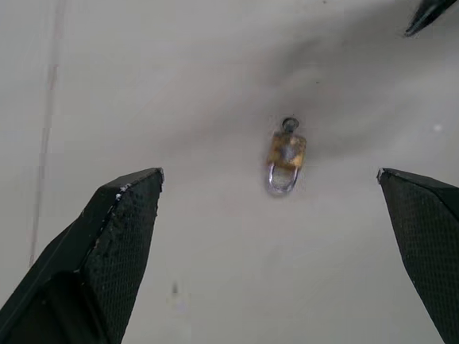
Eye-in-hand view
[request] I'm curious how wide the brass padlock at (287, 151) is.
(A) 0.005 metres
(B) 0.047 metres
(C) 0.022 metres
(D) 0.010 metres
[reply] (C) 0.022 metres
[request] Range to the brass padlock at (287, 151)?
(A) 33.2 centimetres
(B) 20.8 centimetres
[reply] (B) 20.8 centimetres
